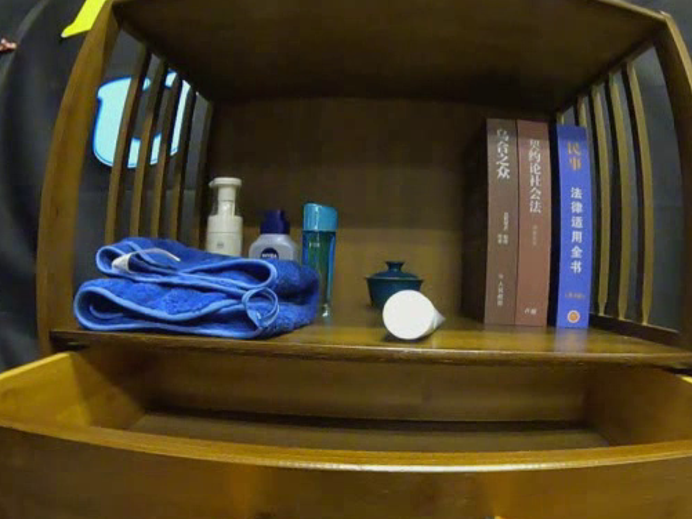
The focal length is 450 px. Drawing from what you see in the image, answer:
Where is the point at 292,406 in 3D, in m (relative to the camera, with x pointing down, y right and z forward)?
(0.175, -0.059, 0.450)

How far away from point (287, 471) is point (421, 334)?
0.654 feet

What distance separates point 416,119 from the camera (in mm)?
649

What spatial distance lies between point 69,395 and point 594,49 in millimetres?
643

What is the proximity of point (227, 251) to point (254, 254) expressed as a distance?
0.038 m

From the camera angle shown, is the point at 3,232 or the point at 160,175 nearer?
the point at 160,175

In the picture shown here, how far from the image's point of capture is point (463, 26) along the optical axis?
1.366ft

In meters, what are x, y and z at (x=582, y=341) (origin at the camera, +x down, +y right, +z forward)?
(0.071, 0.197, 0.335)

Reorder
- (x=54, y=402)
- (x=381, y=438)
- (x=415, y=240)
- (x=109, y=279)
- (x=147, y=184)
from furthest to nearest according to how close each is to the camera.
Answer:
(x=415, y=240) → (x=147, y=184) → (x=381, y=438) → (x=109, y=279) → (x=54, y=402)

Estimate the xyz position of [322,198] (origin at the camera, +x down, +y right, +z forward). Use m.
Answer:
(-0.103, -0.034, 0.649)

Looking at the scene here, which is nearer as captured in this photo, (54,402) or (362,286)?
(54,402)

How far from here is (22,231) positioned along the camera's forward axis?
96.9 centimetres

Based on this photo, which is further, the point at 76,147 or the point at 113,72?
the point at 113,72

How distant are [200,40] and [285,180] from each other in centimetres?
27.4

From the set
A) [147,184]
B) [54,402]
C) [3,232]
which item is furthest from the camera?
[3,232]

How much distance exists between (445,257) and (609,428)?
35.0 centimetres

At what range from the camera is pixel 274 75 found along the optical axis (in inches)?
22.57

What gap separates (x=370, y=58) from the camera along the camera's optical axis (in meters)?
0.521

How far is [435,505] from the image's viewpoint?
4.69 inches

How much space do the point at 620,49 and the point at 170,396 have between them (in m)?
0.676

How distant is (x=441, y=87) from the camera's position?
59.5cm

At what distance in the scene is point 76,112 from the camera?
0.326 meters

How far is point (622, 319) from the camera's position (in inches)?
16.09
